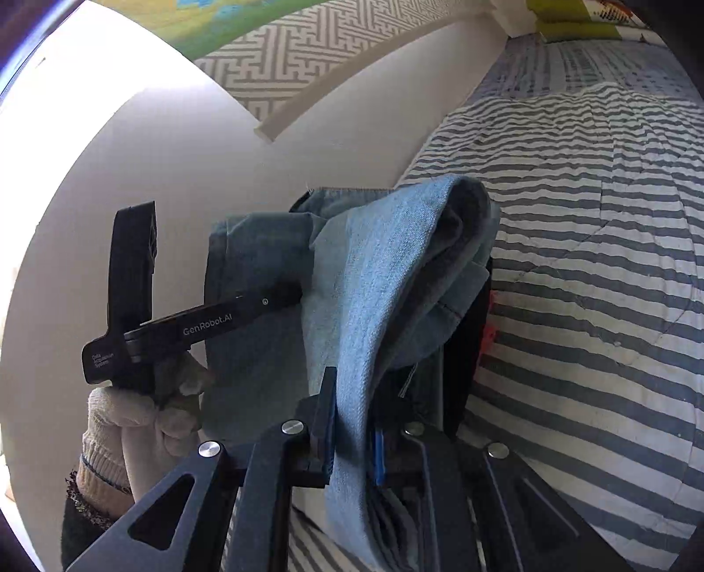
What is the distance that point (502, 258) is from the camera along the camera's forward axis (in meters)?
0.216

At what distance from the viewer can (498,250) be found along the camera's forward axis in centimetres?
22.5

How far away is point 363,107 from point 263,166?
217 millimetres

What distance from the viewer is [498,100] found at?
1.204 ft

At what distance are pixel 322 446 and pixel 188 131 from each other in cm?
42.5

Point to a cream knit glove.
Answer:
(132, 423)

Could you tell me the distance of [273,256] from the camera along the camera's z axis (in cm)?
19.3

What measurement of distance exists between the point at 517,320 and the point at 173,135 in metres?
0.464

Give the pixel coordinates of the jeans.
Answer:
[379, 282]

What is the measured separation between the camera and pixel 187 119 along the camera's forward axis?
10.77 inches

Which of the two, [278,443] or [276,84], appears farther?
[276,84]

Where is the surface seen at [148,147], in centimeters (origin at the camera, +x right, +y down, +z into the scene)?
(-29.3, -22.7, 25.7)

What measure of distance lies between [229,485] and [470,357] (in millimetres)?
162

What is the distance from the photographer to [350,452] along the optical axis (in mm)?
86

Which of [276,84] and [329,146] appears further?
[329,146]

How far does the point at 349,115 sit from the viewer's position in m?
0.387

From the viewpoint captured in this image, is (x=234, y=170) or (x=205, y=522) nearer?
(x=205, y=522)

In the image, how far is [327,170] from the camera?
397 millimetres

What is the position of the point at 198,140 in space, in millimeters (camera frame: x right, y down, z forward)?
(-221, -238, 291)
